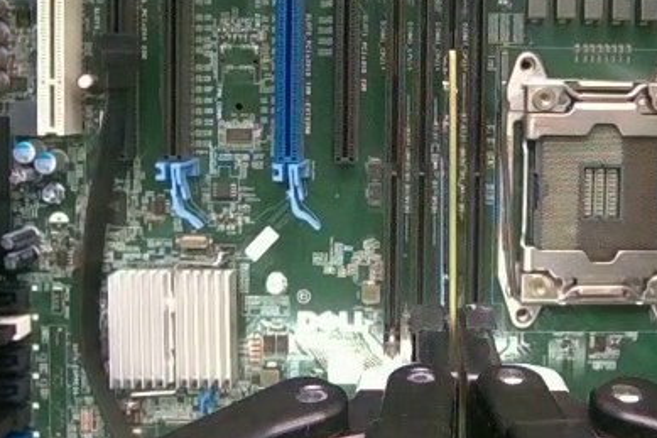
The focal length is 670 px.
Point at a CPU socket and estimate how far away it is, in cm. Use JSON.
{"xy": [598, 158], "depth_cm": 24.9}
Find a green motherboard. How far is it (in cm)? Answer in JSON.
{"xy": [321, 296], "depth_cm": 25.0}
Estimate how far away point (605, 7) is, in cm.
24.9
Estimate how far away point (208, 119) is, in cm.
24.7
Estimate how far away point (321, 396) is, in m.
0.100
